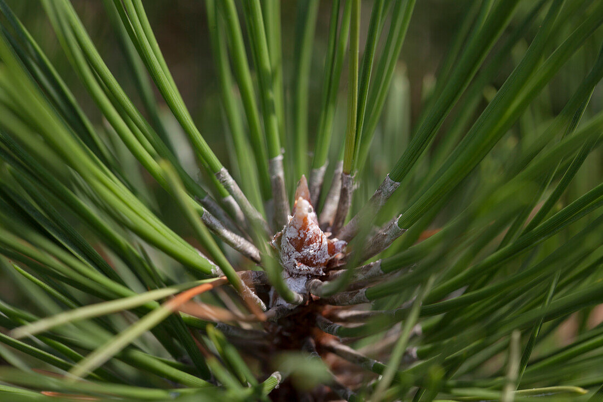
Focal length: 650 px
depth at the fascicle sheath located at column 278, row 191 = 102 millimeters
the fascicle sheath located at column 278, row 191 width across = 2 millimeters
